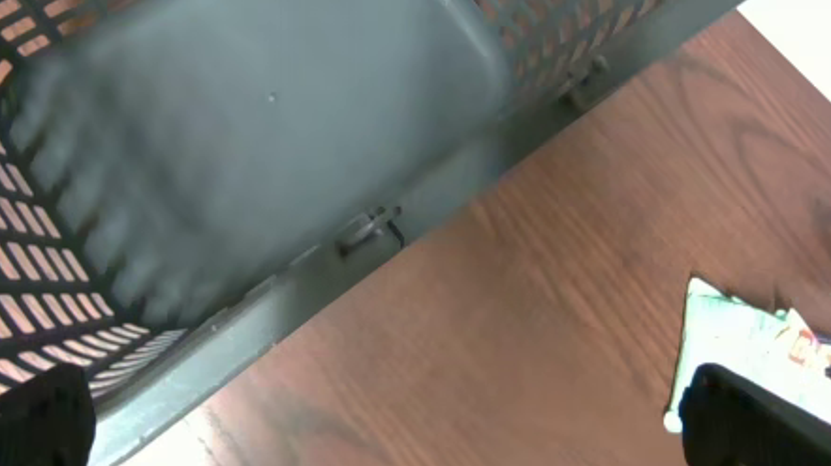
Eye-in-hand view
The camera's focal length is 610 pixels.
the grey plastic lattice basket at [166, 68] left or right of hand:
Left.
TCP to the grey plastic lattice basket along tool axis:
38.6 centimetres.
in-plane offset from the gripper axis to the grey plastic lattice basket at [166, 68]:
Left 16.5 centimetres, down 5.3 centimetres.
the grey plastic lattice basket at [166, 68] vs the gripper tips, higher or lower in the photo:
Higher.
